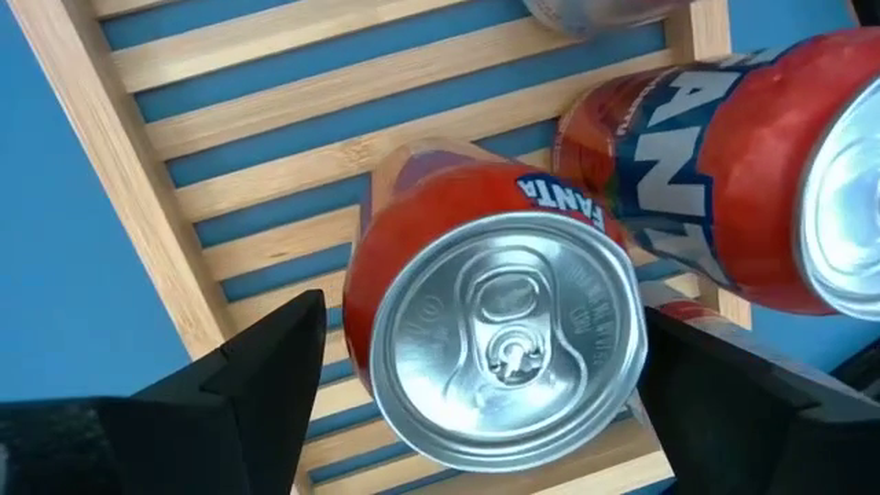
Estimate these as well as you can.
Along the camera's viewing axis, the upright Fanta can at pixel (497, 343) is 0.083 m out.
